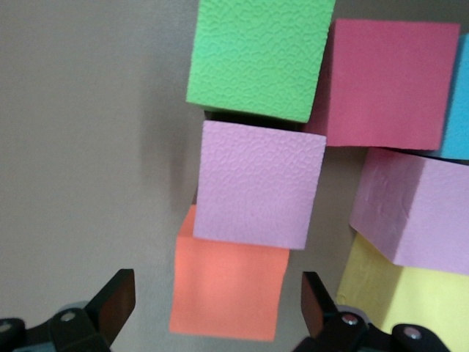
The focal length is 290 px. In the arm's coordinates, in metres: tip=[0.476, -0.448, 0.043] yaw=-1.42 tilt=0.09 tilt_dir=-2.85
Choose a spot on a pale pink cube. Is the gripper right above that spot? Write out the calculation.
Pale pink cube: pixel (256, 183)
Going straight down, the gripper lands at: (218, 286)
Offset right in the image ≈ 0.021 m
Offset up in the image ≈ 0.064 m
Image right, in the arm's axes = (cos(yaw), sin(yaw)) = (cos(-1.42), sin(-1.42)) = (0.150, -0.989)
Image up, in the arm's axes = (-sin(yaw), cos(yaw)) = (0.989, 0.150)
Move = offset right × image right + offset up × image up = 0.021 × (0.150, -0.989) + 0.064 × (0.989, 0.150) = (0.066, -0.011) m
Goal = tip + move = (0.476, -0.448) + (0.066, -0.011) = (0.542, -0.459) m
Distance to move = √(0.066² + (-0.011)²) = 0.067 m
Lined up (within 0.02 m)? 0.067 ≥ 0.02, so no
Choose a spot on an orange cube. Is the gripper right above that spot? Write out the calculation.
Orange cube: pixel (228, 294)
Going straight down, the gripper lands at: (218, 286)
Offset right in the image ≈ 0.005 m
Offset up in the image ≈ 0.002 m
Image right, in the arm's axes = (cos(yaw), sin(yaw)) = (cos(-1.42), sin(-1.42)) = (0.150, -0.989)
Image up, in the arm's axes = (-sin(yaw), cos(yaw)) = (0.989, 0.150)
Move = offset right × image right + offset up × image up = 0.005 × (0.150, -0.989) + 0.002 × (0.989, 0.150) = (0.003, -0.005) m
Goal = tip + move = (0.476, -0.448) + (0.003, -0.005) = (0.479, -0.453) m
Distance to move = √(0.003² + (-0.005)²) = 0.006 m
Lined up (within 0.02 m)? 0.006 < 0.02, so yes
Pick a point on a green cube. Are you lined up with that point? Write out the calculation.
Green cube: pixel (256, 54)
Going straight down, the gripper lands at: (218, 286)
Offset right in the image ≈ 0.022 m
Offset up in the image ≈ 0.123 m
Image right, in the arm's axes = (cos(yaw), sin(yaw)) = (cos(-1.42), sin(-1.42)) = (0.150, -0.989)
Image up, in the arm's axes = (-sin(yaw), cos(yaw)) = (0.989, 0.150)
Move = offset right × image right + offset up × image up = 0.022 × (0.150, -0.989) + 0.123 × (0.989, 0.150) = (0.125, -0.003) m
Goal = tip + move = (0.476, -0.448) + (0.125, -0.003) = (0.601, -0.451) m
Distance to move = √(0.125² + (-0.003)²) = 0.125 m
Lined up (within 0.02 m)? 0.125 ≥ 0.02, so no
